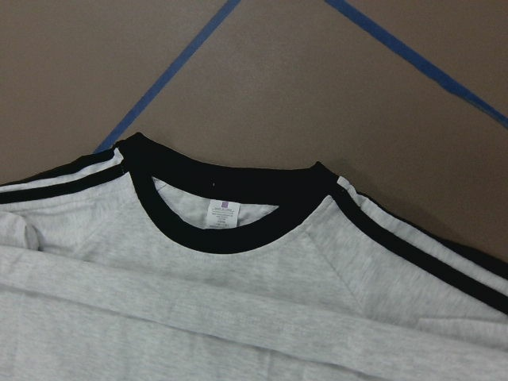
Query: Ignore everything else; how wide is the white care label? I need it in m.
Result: 0.025 m.
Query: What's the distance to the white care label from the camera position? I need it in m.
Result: 0.300 m.
